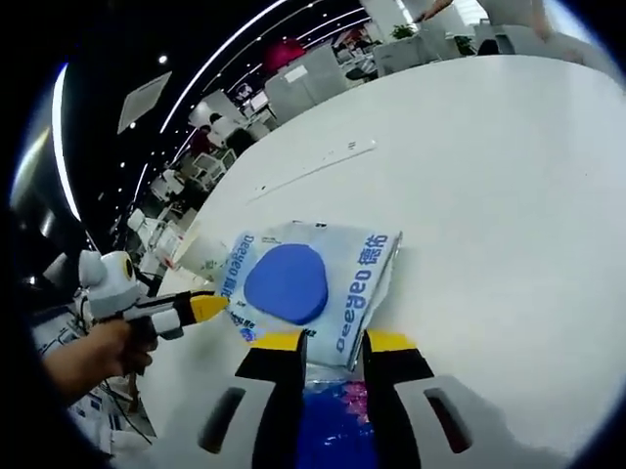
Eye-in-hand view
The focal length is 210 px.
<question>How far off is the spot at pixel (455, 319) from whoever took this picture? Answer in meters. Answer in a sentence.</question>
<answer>From the lens, the spot at pixel (455, 319) is about 0.110 metres away.</answer>
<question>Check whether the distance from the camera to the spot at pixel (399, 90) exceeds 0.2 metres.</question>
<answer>Yes.</answer>
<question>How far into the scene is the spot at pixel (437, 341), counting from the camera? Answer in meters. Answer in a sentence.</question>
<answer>Measured from the camera, the spot at pixel (437, 341) is 0.108 metres away.</answer>
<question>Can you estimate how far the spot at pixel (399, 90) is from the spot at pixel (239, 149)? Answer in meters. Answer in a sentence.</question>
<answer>Taking depth into account, the spot at pixel (239, 149) and the spot at pixel (399, 90) are 3.296 metres apart.</answer>
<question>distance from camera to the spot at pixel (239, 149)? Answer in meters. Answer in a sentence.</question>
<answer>The spot at pixel (239, 149) is at a depth of 3.017 metres.</answer>
